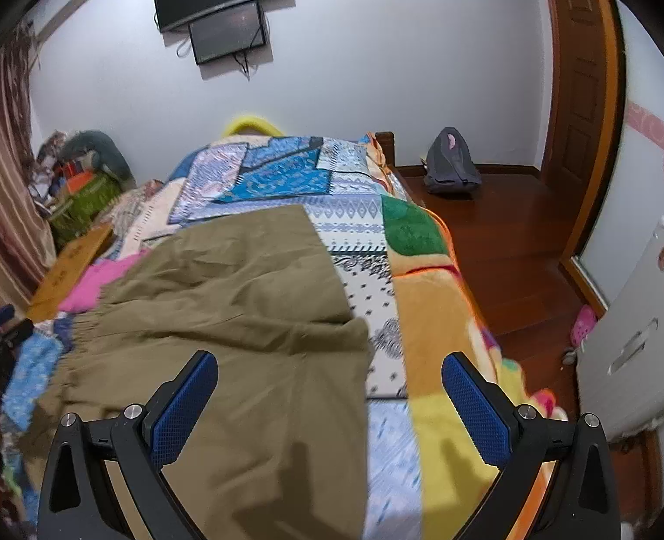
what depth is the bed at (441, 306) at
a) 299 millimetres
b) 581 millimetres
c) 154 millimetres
a
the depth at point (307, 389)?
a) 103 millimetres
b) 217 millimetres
b
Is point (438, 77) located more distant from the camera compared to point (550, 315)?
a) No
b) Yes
b
